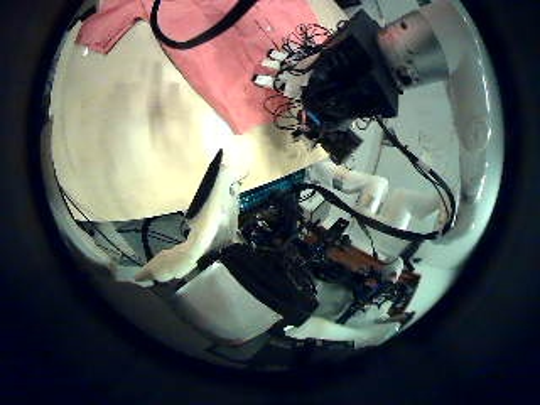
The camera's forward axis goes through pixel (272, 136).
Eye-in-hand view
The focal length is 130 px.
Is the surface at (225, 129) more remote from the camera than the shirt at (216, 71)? yes
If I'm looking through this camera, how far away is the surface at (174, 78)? roughly 16.4 cm
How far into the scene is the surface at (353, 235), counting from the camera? roughly 113.0 cm
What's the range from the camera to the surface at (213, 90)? roughly 19.7 cm
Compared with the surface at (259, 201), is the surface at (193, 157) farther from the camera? no
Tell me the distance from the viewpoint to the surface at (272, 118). roughly 30.5 cm
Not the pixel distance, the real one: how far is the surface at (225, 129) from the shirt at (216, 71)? roughly 10.9 cm
